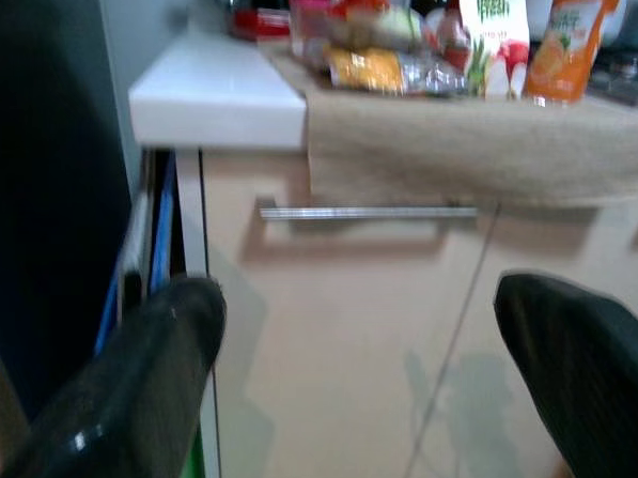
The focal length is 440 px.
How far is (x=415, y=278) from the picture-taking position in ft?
1.62

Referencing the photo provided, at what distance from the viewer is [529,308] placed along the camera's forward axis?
0.09m

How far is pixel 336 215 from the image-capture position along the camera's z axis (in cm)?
40.9

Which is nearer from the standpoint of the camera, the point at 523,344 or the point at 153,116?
the point at 523,344

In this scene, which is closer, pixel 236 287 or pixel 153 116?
pixel 153 116

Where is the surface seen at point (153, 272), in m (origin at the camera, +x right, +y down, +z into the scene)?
(-0.124, 0.025, 0.328)

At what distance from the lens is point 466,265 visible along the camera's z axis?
49.6 centimetres

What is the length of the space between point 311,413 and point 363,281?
22.6 cm

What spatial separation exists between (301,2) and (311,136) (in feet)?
0.65

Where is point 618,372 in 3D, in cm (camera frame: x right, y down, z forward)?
(4.3, 1.9, 6.1)

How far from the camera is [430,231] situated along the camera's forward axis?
45.9 centimetres

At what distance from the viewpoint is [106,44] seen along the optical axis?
2.643 ft

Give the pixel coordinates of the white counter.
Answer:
[216, 90]

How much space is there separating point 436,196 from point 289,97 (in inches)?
6.61

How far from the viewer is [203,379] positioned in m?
0.09

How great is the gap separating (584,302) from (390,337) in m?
0.48

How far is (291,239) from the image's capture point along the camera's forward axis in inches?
16.93

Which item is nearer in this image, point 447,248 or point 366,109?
point 366,109
